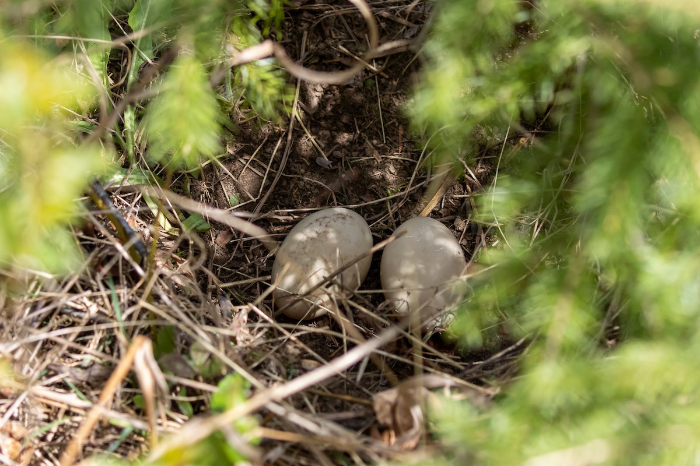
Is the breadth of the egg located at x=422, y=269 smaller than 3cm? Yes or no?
no

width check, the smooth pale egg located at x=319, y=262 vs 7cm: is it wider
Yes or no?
no

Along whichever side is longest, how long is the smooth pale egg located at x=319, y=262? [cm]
6.4cm

